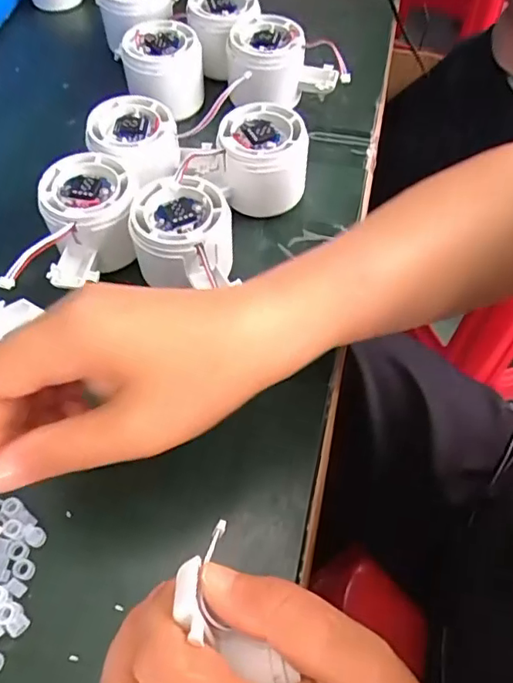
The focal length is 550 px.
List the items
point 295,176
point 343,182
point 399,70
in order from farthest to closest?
point 399,70
point 343,182
point 295,176

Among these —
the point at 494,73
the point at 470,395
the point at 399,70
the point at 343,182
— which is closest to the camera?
the point at 343,182

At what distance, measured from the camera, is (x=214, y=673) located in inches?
6.47

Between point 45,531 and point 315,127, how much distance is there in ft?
1.109

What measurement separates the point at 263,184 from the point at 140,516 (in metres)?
0.212

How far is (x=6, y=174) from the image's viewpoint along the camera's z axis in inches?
16.74

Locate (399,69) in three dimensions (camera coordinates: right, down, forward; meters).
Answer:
(0.253, -0.482, 0.993)

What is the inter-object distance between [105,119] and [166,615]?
29.9cm

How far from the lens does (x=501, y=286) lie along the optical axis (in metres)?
0.316

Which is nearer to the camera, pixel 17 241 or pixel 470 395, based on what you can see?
pixel 17 241

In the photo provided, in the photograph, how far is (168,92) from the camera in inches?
16.29

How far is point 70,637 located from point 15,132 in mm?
370

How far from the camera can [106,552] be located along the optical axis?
0.861 ft

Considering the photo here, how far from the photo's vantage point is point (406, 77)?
1.021m

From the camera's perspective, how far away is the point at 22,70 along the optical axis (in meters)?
0.467

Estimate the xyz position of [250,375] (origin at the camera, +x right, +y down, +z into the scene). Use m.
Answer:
(-0.003, 0.014, 0.225)

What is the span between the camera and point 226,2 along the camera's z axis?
16.82 inches

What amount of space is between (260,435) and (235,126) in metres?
0.201

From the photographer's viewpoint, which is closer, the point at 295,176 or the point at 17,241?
the point at 295,176

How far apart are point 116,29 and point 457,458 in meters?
0.450

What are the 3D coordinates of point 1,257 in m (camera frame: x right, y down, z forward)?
(-0.194, -0.063, 0.418)

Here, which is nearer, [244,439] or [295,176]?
[244,439]

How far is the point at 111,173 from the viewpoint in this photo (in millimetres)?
330
